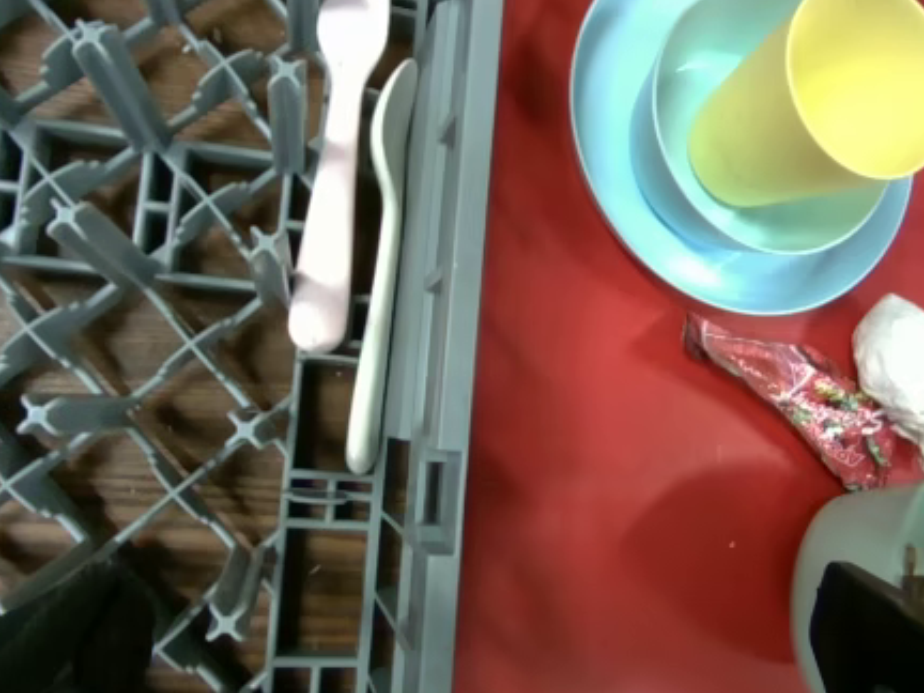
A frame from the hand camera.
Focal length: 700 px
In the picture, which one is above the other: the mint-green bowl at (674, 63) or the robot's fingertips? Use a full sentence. In the picture, the mint-green bowl at (674, 63) is above the robot's fingertips.
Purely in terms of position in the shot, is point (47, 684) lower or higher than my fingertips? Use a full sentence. In the shot, point (47, 684) appears lower than the fingertips.
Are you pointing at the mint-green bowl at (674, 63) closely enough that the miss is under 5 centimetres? no
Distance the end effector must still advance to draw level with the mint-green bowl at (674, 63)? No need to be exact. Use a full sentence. Projected onto the approach axis, the distance from the fingertips to the mint-green bowl at (674, 63) comes to 26 centimetres.
